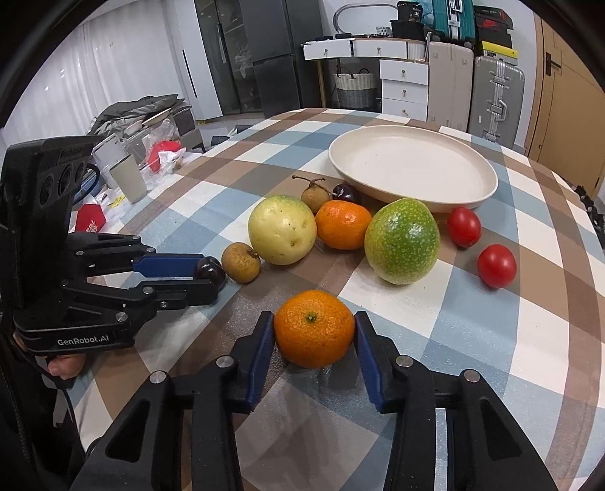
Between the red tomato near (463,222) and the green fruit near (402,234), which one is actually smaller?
the red tomato
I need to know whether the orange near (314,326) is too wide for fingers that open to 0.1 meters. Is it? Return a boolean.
false
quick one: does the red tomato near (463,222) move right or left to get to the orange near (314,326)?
left
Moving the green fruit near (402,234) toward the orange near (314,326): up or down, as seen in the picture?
down
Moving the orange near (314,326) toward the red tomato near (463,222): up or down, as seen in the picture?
up
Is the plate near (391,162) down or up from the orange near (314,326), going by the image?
up
